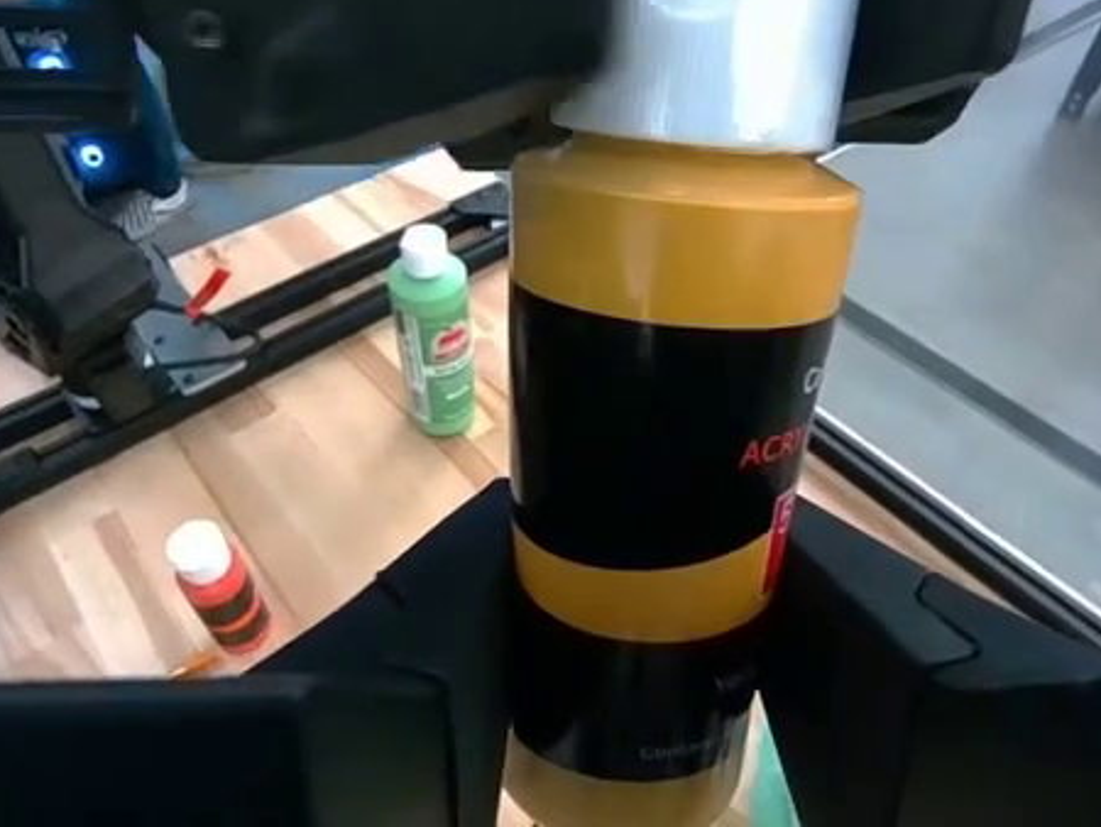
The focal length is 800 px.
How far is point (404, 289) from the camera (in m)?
0.493
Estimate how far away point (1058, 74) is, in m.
2.902
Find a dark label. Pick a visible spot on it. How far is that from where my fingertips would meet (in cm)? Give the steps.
Where the fingertips would meet: at (645, 517), depth ≈ 10.9 cm
Dark label: at (661, 409), depth ≈ 7.1 cm
Forward = object depth − fingertip depth = 7.1 − 10.9 = -3.8 cm
Right of the fingertips ≈ -0.2 cm
Down from the fingertips ≈ -1.6 cm
Straight-line distance = √(forward² + right² + down²) = √((-3.8)² + (-0.2)² + (-1.6)²) = 4.1 cm
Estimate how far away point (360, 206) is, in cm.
76.8
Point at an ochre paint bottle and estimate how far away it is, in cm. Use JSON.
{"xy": [683, 216], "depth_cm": 6.4}
